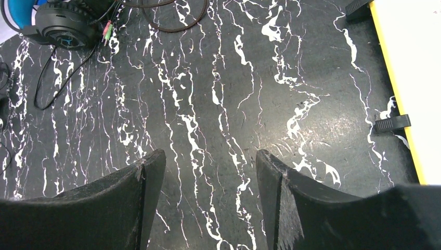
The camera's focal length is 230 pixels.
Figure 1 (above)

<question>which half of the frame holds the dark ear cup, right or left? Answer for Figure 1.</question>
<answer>left</answer>
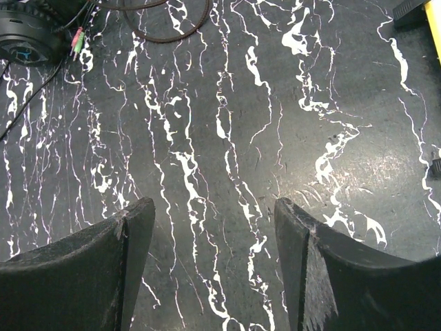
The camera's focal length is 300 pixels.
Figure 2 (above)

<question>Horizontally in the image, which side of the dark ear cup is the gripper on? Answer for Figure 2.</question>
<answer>right</answer>
